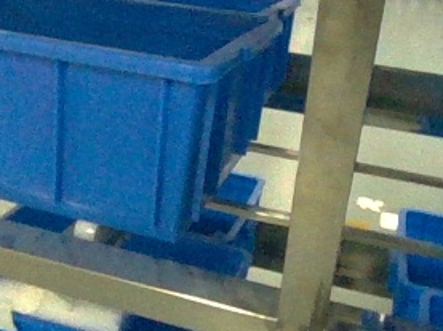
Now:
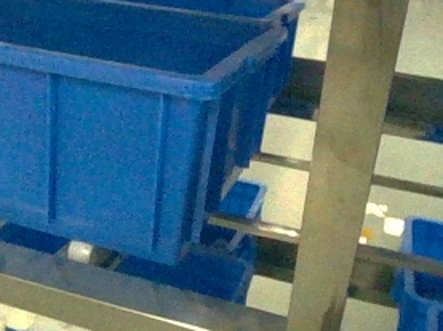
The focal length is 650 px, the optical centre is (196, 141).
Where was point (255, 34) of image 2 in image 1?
[251, 26]
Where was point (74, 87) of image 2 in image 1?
[79, 73]
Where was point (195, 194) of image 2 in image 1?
[195, 173]
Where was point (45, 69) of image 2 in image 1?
[52, 56]
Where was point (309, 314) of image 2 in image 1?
[302, 283]
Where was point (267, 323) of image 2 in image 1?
[263, 294]
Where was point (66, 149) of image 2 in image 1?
[72, 133]
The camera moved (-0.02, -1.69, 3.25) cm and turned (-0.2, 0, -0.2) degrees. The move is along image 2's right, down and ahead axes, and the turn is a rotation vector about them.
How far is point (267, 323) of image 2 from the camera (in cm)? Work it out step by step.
In image 1: (263, 294)
Lens distortion: small
Without the rotation = (263, 294) rotated by (0.2, 0, 0.2) degrees = (262, 292)
Shift in y = 292 - 323 = -31 px
Pixels from centre = 292 - 141 = 151 px
Depth = (focal length · move down - pixels from centre · move ahead) / shift = (650 · (-1.69) - 151 · 3.25) / (-31) = (-1098.5 - 490.75) / (-31) = -1589.25 / (-31) = 51.3 cm
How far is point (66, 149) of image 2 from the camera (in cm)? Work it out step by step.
In image 1: (72, 133)
Lens distortion: small
Without the rotation = (72, 133) rotated by (0.2, 0, 0.2) degrees = (72, 130)
Shift in y = 130 - 149 = -19 px
Pixels from centre = 130 - 141 = -11 px
Depth = (focal length · move down - pixels from centre · move ahead) / shift = (650 · (-1.69) - (-11) · 3.25) / (-19) = (-1098.5 - (-35.75)) / (-19) = -1062.75 / (-19) = 55.9 cm
